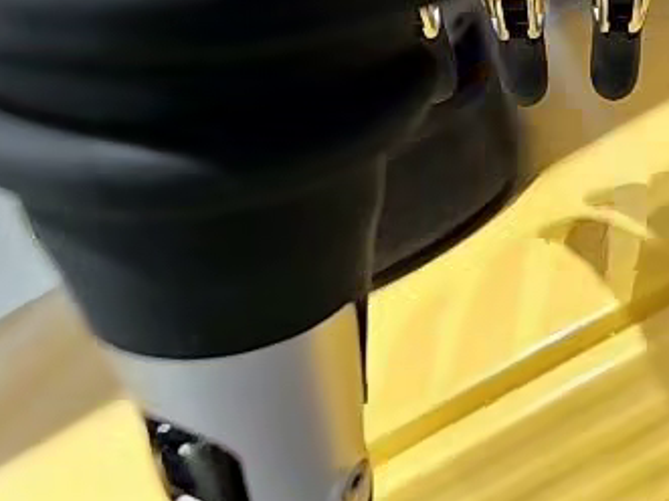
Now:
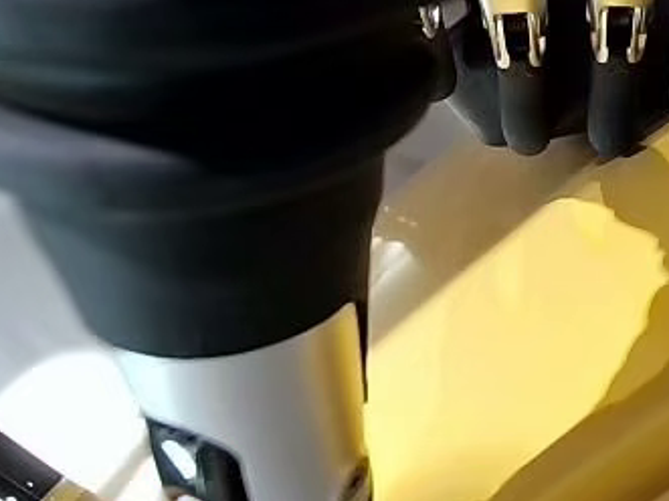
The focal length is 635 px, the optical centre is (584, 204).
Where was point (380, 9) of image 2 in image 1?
on the gripper
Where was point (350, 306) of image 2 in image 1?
on the gripper
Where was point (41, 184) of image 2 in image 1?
on the gripper
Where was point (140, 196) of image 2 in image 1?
on the gripper
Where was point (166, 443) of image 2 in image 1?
on the gripper
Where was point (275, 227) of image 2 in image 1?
on the gripper
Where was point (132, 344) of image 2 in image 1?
on the gripper
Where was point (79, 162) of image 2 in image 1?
on the gripper
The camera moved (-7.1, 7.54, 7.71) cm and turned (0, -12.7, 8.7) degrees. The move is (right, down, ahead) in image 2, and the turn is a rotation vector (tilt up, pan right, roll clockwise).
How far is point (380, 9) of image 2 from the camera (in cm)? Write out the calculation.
Match in image 1: it moves with the camera, so can't triangulate
Depth ≈ 5.3 cm
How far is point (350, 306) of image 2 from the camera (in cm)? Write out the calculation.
Match in image 1: it moves with the camera, so can't triangulate
Depth ≈ 7.5 cm
